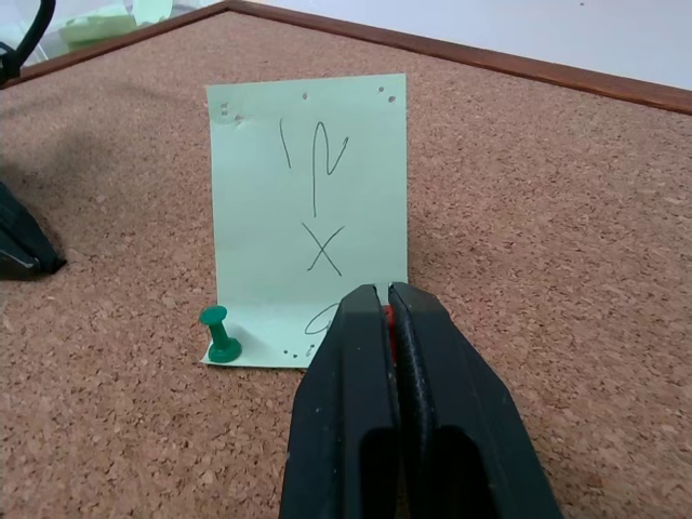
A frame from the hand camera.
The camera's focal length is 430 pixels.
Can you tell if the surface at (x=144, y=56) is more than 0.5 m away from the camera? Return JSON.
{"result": false}
